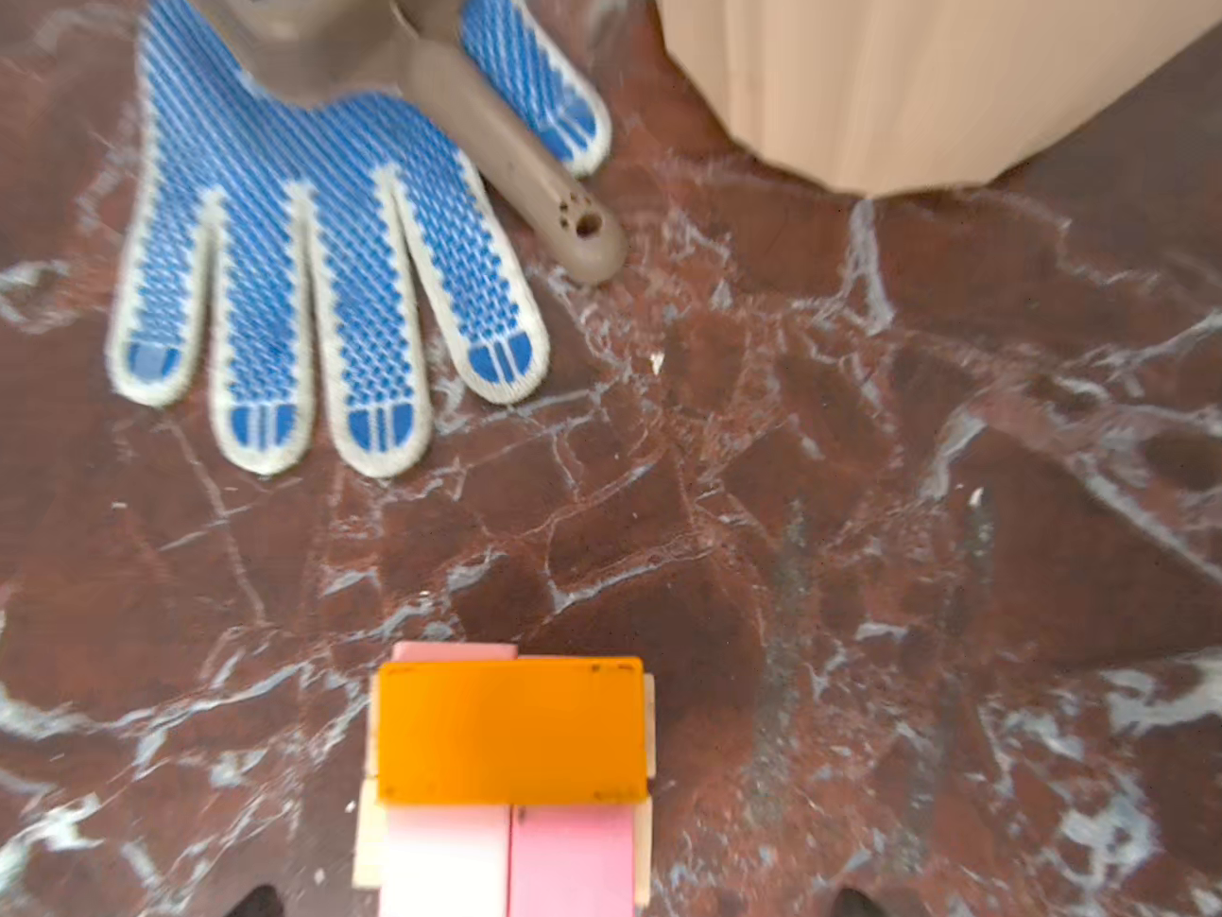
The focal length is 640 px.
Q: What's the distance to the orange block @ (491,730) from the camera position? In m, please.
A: about 0.141 meters
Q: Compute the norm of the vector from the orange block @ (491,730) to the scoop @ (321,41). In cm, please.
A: about 19.2 centimeters
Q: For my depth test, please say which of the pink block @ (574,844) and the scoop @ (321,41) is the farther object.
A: the scoop
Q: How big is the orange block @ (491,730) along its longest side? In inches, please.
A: about 2.3 inches
